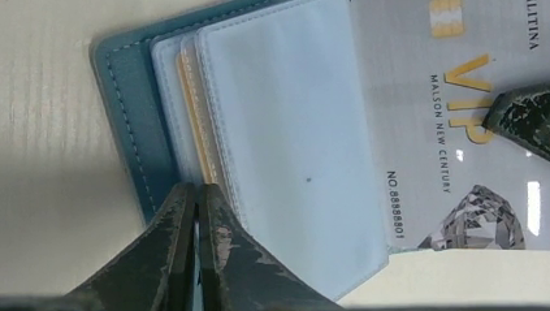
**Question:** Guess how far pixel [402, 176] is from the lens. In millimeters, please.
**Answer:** 185 mm

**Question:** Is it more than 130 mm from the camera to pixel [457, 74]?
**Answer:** Yes

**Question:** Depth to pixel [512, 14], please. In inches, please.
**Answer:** 6.4 in

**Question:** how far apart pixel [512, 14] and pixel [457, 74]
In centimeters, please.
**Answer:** 2.2 cm

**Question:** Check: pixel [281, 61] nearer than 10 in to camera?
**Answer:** Yes

